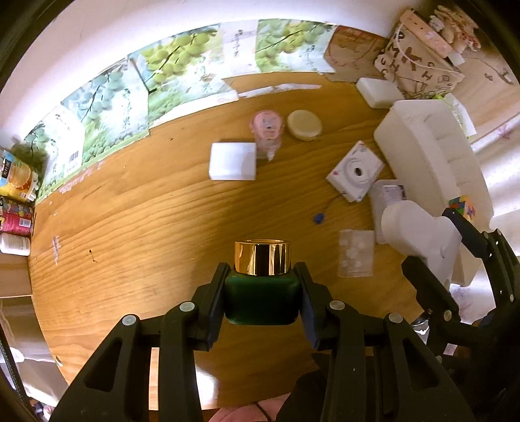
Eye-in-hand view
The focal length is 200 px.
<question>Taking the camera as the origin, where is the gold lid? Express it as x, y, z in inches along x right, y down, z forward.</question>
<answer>(-0.1, 0.7, 3.7)</answer>
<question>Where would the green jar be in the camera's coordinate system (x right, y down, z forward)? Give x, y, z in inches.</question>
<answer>(0.0, 1.3, 3.5)</answer>
